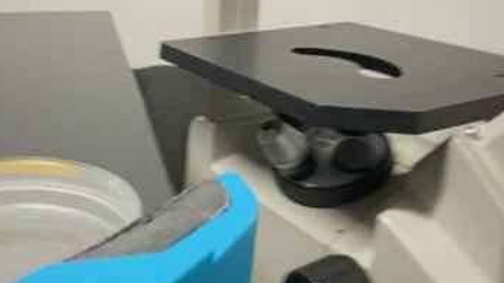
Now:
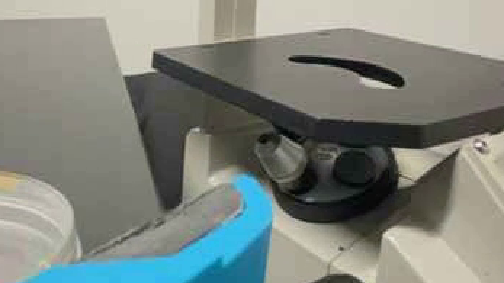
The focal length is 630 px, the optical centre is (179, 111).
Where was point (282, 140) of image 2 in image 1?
[284, 127]
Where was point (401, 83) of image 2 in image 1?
[399, 74]
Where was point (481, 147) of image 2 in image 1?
[473, 133]
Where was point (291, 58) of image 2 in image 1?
[294, 50]
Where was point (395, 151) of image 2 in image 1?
[392, 139]
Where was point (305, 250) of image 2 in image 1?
[304, 232]
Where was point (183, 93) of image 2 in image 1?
[187, 86]
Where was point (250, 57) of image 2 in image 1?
[254, 48]
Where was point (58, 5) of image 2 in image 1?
out of view
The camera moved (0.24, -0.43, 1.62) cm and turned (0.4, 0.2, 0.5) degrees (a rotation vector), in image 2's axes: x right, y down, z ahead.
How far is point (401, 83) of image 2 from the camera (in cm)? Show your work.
Same point in image 1: (399, 74)
Lens distortion: small
Without the rotation = (399, 74) rotated by (-0.4, -0.2, -0.5) degrees = (396, 77)
Parallax in y = 77 − 83 = -6 px, too small to triangulate
Estimated depth ≈ 35.5 cm
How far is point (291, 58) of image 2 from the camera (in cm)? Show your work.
Same point in image 1: (294, 50)
Lens distortion: small
Without the rotation = (294, 50) rotated by (-0.4, -0.2, -0.5) degrees = (291, 53)
Parallax in y = 53 − 58 = -5 px, too small to triangulate
Estimated depth ≈ 39.9 cm
